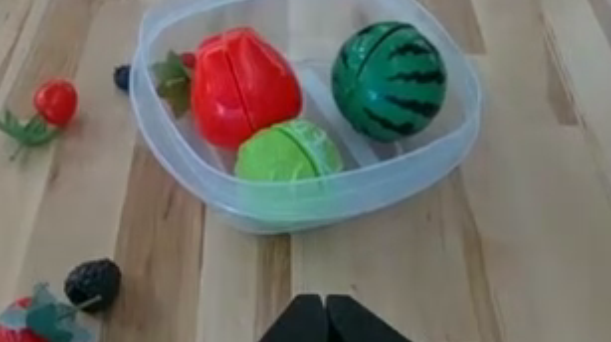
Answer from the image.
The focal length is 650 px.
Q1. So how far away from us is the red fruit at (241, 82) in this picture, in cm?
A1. The depth is 32.6 centimetres.

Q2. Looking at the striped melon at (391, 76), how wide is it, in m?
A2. Best guess: 0.060 metres.

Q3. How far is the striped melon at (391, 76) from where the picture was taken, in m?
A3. I'd say 0.319 metres.

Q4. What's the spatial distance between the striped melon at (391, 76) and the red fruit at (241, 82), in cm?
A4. ~7.4 centimetres

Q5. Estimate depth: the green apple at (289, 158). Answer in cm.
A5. About 30.1 centimetres.

